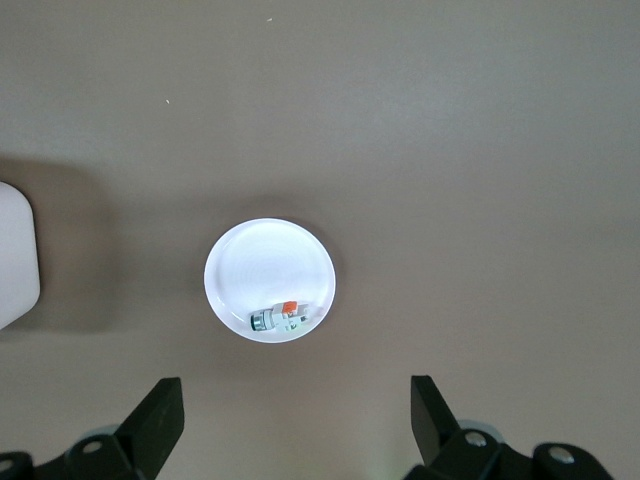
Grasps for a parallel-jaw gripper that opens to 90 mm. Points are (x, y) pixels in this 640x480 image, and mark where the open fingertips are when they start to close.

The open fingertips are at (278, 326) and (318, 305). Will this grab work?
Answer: No

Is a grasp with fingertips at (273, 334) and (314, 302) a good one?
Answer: No

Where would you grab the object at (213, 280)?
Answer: [[271, 300], [300, 340]]

